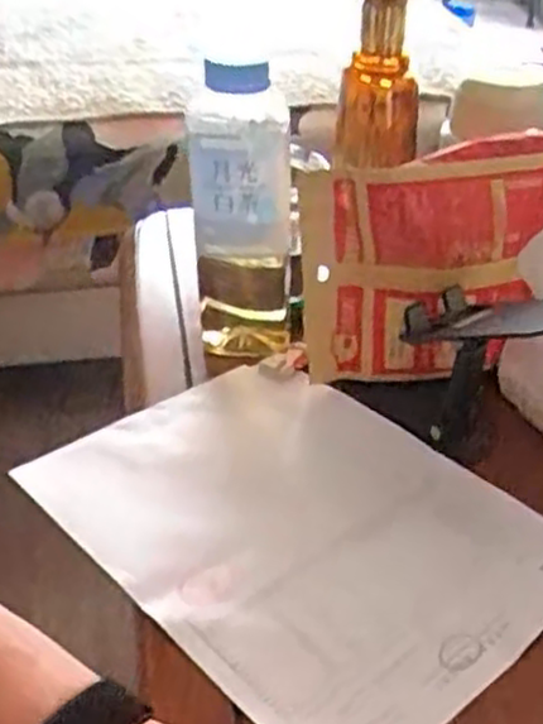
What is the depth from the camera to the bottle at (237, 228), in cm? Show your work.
Edge pixels: (233, 56), (251, 361)
Real span across the line of sight ≈ 21.1 cm
Span in pixels = √((251 - 233)² + (361 - 56)²) = 306 px
Focal length ≈ 880 px
Distance = focal length × real span / span in pixels = 880 × 21.1 / 306 = 60.7 cm
